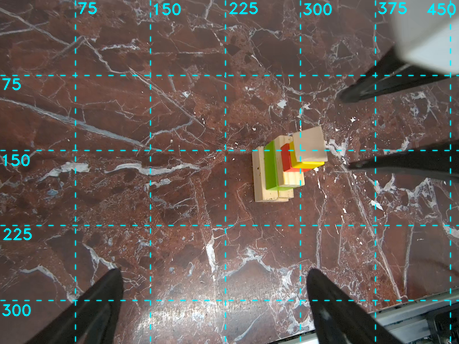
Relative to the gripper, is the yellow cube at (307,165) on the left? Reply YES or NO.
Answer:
NO
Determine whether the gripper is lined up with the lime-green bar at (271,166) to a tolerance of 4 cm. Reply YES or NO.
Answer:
NO
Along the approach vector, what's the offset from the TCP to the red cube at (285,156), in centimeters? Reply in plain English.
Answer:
The forward offset of the red cube at (285,156) from the gripper's fingertips along the approach axis is 15.4 cm.
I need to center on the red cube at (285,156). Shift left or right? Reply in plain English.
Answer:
The side of the gripper that the red cube at (285,156) is on is the right.
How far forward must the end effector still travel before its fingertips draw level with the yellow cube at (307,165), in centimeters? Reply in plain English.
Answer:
Along the tool axis, the yellow cube at (307,165) sits beyond the tool tip by 13.2 cm.
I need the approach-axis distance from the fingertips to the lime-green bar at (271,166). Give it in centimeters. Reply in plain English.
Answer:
The lime-green bar at (271,166) lies ahead of the gripper tips, along the gripper axis, by 17.7 cm.
